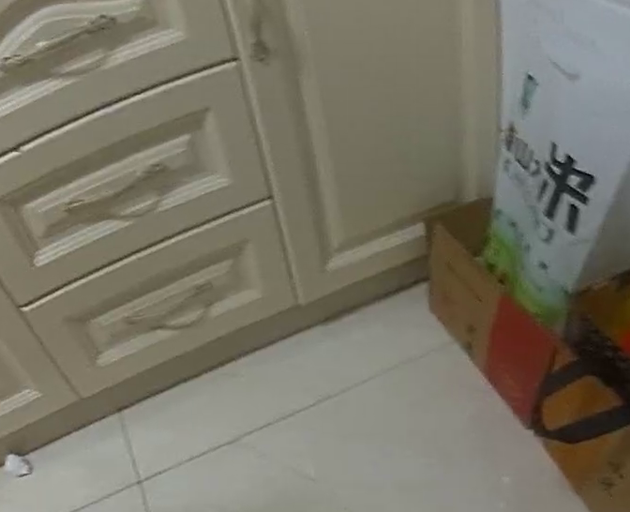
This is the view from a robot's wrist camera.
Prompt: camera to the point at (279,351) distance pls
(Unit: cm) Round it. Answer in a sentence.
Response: The point at (279,351) has a depth from the camera of 107 cm.

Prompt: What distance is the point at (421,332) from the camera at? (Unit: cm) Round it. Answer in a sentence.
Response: In this image, the depth of the point at (421,332) is roughly 105 cm.

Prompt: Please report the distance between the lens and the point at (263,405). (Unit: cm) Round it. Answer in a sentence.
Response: Measured from the camera, the point at (263,405) is 99 cm away.

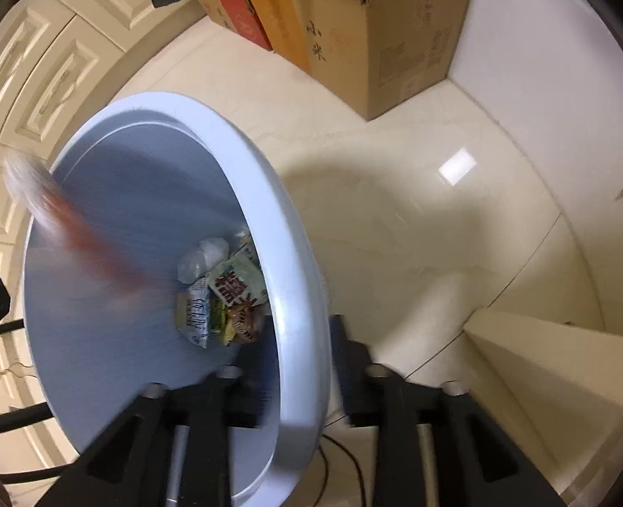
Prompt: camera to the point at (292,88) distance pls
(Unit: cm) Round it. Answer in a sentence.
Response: The point at (292,88) has a depth from the camera of 36 cm.

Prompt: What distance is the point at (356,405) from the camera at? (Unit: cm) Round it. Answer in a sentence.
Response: In this image, the depth of the point at (356,405) is roughly 7 cm.

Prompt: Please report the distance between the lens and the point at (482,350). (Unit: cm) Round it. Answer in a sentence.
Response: Measured from the camera, the point at (482,350) is 26 cm away.

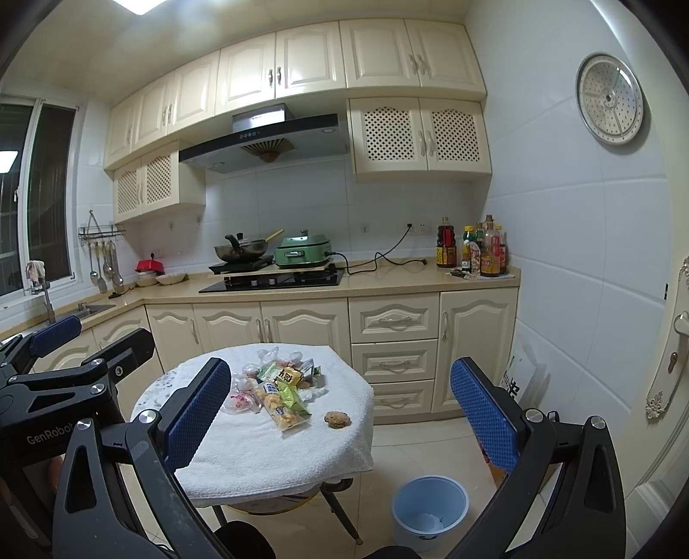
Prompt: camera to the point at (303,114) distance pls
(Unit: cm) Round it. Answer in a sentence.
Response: The point at (303,114) has a depth from the camera of 127 cm.

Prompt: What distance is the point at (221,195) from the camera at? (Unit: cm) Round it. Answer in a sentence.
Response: In this image, the depth of the point at (221,195) is roughly 161 cm.

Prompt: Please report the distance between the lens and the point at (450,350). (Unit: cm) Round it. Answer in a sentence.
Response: Measured from the camera, the point at (450,350) is 112 cm away.

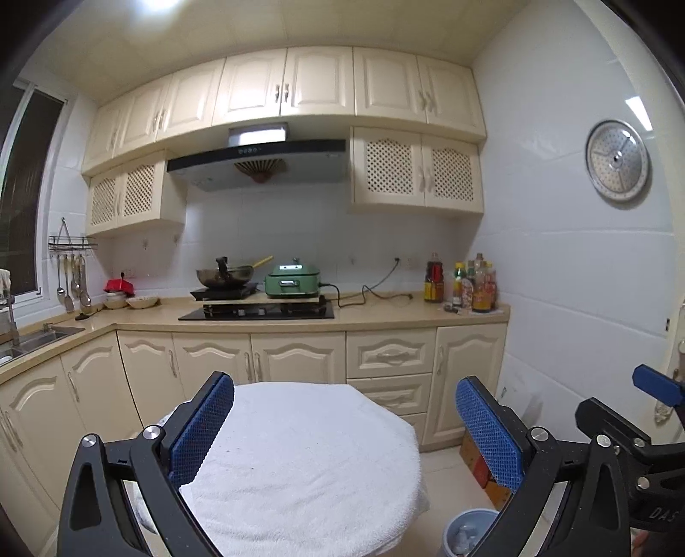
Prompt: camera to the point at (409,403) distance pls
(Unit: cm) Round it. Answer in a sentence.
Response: The point at (409,403) has a depth from the camera of 100 cm.

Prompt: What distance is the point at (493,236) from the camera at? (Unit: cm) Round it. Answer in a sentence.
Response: In this image, the depth of the point at (493,236) is roughly 108 cm.

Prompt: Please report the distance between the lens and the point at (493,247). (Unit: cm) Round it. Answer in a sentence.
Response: Measured from the camera, the point at (493,247) is 108 cm away.

